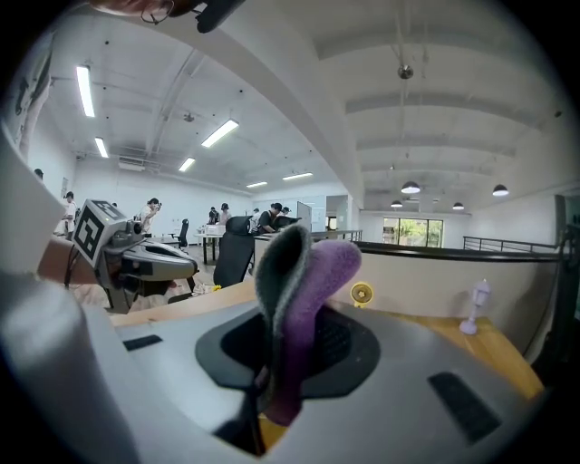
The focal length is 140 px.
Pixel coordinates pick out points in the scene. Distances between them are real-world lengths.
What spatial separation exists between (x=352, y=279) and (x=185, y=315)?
645 mm

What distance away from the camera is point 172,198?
411.3 centimetres

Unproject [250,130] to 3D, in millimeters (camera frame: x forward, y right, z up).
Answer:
(3050, -1032, 2547)

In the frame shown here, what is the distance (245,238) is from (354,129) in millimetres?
3618

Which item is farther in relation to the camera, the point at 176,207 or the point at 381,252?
the point at 176,207

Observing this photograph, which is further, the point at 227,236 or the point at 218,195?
the point at 218,195

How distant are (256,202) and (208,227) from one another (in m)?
2.862

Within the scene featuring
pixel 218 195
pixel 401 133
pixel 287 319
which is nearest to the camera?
pixel 287 319

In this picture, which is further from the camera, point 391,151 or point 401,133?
point 391,151

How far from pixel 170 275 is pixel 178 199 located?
5.935 m

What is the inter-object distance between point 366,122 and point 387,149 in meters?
1.256

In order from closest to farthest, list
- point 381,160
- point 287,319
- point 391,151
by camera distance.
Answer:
point 287,319 < point 391,151 < point 381,160

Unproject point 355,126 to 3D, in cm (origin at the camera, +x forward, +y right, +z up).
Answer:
(264.4, 157.6, 245.3)

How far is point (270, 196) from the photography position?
564.6 centimetres

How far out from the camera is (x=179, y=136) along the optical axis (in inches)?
106.43

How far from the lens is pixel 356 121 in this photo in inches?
98.31

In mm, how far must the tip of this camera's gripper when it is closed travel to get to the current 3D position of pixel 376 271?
504

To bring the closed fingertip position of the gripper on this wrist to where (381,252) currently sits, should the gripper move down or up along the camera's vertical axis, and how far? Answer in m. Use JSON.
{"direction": "down", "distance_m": 0.038}

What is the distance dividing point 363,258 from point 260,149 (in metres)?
4.522

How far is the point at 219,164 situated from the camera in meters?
4.604

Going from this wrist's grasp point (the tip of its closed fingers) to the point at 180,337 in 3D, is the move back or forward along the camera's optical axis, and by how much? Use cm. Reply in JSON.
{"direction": "back", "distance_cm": 6.6}

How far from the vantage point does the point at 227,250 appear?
1097mm

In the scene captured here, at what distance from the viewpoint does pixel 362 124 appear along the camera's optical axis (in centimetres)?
252.6

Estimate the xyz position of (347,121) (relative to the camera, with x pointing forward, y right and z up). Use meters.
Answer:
(2.550, 1.329, 2.468)

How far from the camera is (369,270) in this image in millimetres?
477

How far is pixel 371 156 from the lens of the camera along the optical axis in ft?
11.824

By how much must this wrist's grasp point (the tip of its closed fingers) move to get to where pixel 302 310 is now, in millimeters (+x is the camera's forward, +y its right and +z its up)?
(-40, 13, 9)
